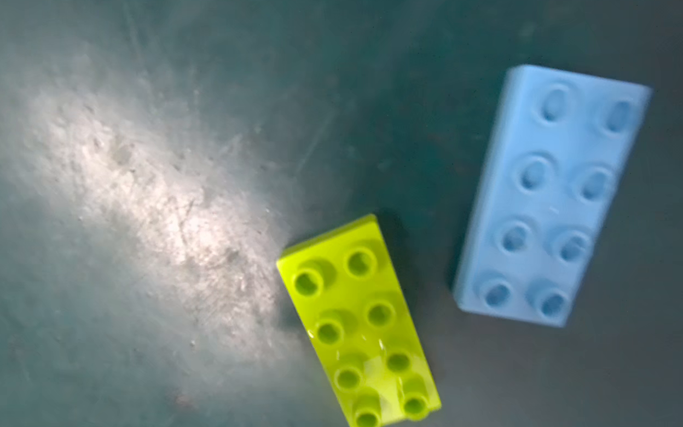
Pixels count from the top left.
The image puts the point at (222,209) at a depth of 0.12 metres.
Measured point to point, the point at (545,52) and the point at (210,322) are 0.13 metres apart.
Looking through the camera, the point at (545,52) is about 0.11 metres away.
